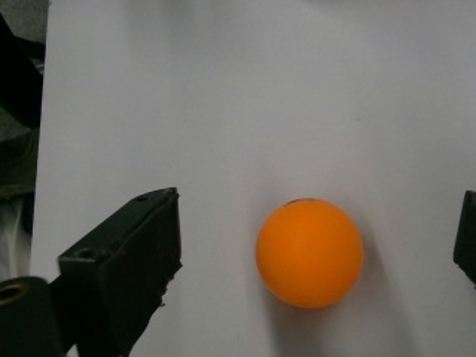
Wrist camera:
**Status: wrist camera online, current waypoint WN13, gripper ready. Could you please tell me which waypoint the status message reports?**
The status message reports waypoint WN13.

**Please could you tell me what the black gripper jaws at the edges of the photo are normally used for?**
They are normally used for grasping and holding objects.

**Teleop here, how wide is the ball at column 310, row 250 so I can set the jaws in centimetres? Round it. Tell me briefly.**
4cm or so.

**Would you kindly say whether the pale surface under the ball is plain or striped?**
The pale surface looks plain, with no stripes.

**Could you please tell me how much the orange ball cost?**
Sorry, I can't tell from the photo.

